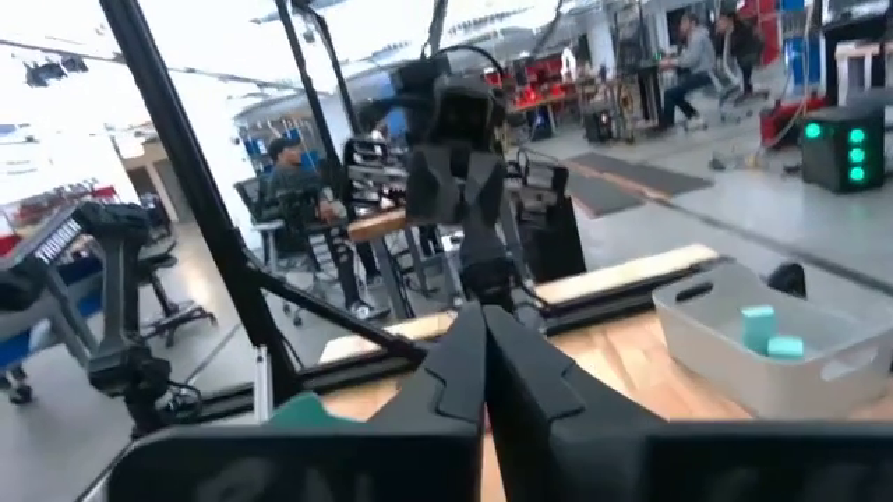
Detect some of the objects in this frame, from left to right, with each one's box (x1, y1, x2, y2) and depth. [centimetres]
1. office chair: [137, 237, 218, 347], 366.7 cm
2. teal block: [267, 392, 359, 428], 57.8 cm
3. black computer tower: [582, 103, 614, 142], 541.6 cm
4. gray plastic bin: [653, 264, 893, 420], 40.0 cm
5. teal block: [741, 305, 777, 356], 48.9 cm
6. teal block: [767, 336, 805, 360], 47.7 cm
7. black computer tower: [801, 107, 885, 194], 287.2 cm

